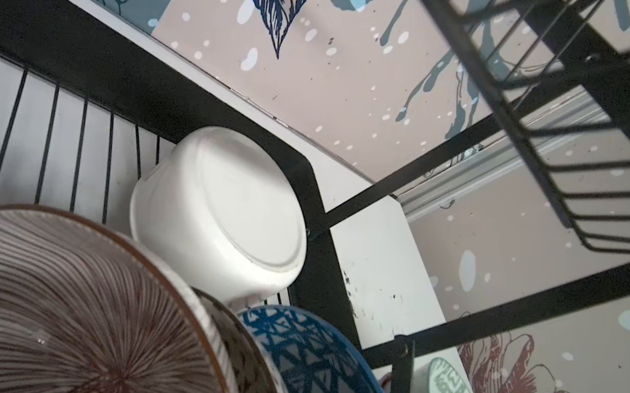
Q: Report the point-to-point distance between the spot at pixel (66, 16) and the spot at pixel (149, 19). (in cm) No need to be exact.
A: approx. 20 centimetres
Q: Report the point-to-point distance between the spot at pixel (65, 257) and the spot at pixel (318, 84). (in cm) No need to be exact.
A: approx. 45 centimetres
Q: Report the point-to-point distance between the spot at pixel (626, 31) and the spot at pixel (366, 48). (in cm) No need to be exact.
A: approx. 35 centimetres
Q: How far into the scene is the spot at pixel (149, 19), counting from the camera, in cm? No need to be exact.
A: approx. 37 centimetres
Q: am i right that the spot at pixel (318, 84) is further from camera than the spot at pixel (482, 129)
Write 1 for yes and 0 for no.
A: 1
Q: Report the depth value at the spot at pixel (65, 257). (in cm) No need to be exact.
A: approx. 10 centimetres
